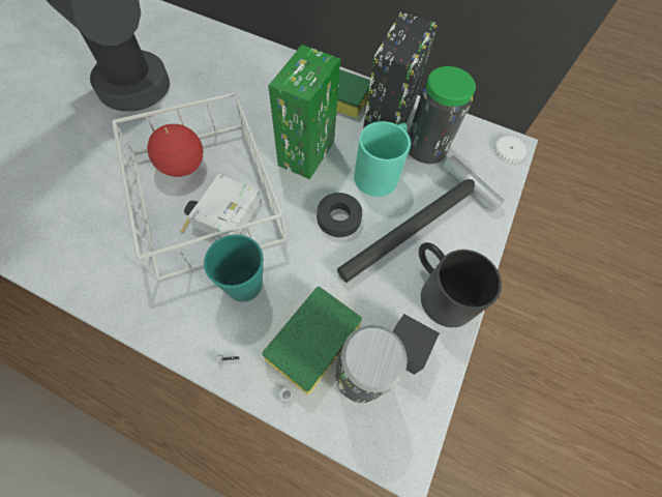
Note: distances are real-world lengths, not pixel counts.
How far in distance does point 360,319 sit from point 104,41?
544 millimetres

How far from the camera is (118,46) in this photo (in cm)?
59.7

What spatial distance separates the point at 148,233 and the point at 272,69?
1.304 ft

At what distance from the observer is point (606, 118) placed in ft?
6.082

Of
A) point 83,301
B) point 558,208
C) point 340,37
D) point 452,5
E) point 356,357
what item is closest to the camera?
point 356,357

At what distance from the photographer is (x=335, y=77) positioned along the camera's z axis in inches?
20.98

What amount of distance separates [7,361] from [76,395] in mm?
262

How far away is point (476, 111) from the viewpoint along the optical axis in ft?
2.974

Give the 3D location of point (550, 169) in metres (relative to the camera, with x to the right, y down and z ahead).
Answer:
(0.969, -0.349, 1.697)

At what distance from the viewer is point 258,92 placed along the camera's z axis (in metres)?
0.710

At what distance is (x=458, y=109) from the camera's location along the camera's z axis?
0.543 m

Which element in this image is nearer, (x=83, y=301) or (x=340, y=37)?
(x=83, y=301)

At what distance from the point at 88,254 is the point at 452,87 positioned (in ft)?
1.858

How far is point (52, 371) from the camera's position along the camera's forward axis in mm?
1231

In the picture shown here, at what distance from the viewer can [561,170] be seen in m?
1.697

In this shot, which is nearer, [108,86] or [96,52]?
[96,52]

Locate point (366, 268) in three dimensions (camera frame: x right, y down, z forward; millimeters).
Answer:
(51, 29, 545)
